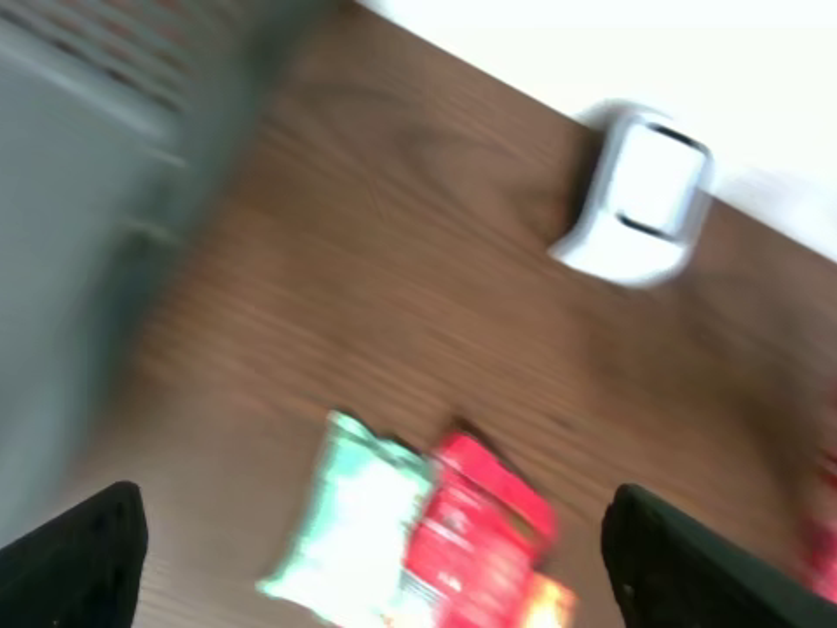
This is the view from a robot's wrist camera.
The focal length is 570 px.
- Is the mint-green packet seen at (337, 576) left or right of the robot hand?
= left
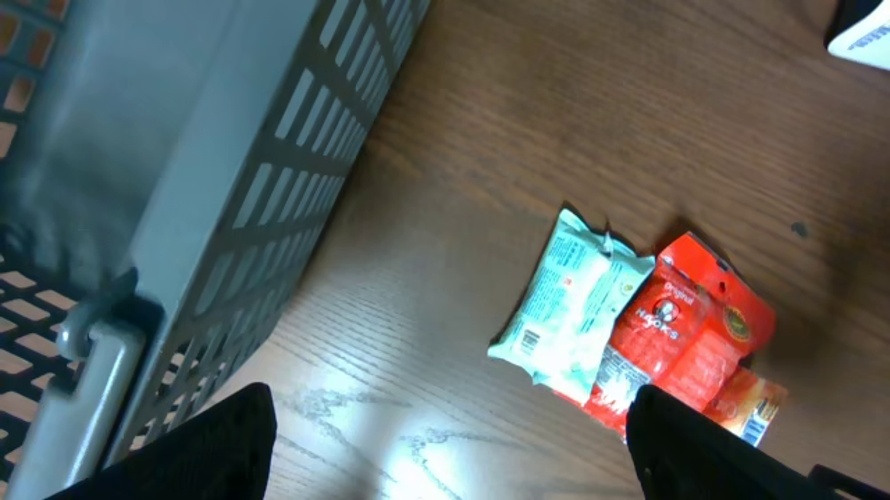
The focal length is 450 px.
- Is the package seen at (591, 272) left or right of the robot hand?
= right
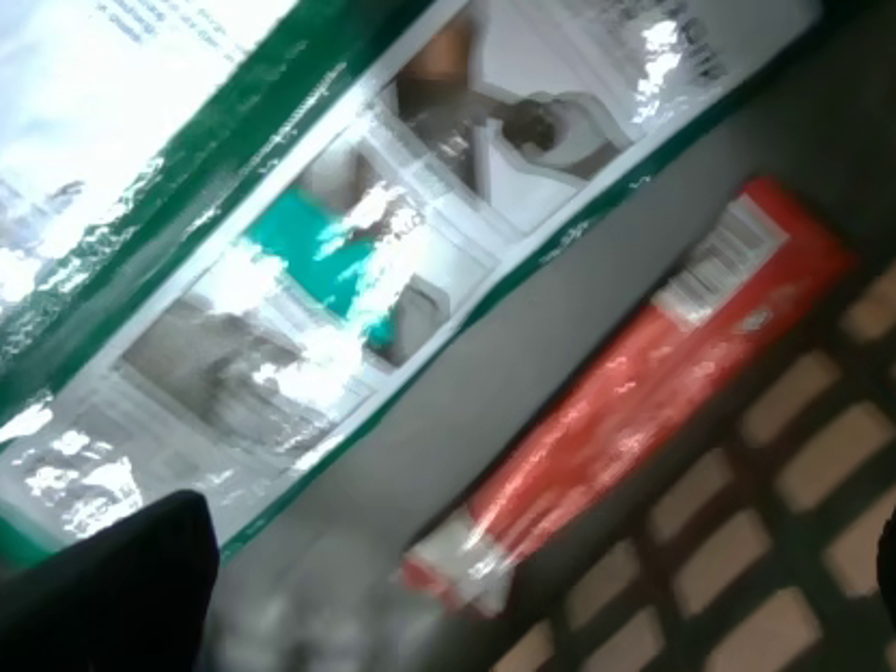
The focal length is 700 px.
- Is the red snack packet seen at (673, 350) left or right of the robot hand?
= right
